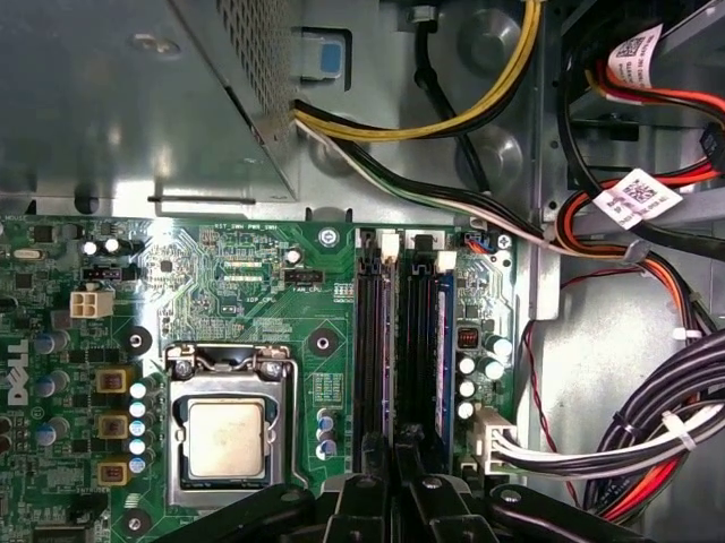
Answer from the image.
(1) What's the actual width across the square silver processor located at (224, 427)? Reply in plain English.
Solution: From the image, the width of the square silver processor located at (224, 427) is estimated at 30 mm.
